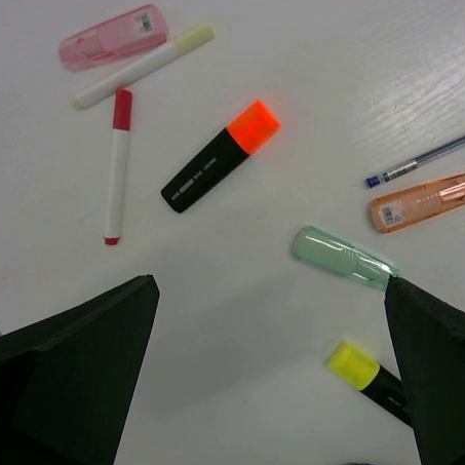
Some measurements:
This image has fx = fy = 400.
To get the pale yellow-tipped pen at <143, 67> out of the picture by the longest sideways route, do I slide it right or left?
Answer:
right
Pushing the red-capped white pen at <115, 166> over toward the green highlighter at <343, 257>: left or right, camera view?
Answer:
right
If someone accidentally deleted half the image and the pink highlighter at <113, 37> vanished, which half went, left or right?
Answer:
left
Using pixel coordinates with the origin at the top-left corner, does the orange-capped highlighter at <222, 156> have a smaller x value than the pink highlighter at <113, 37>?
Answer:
no
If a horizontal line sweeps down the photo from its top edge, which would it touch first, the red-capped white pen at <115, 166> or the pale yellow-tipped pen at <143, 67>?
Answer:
the pale yellow-tipped pen
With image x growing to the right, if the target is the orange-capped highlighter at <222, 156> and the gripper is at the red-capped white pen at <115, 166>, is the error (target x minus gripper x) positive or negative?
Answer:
positive
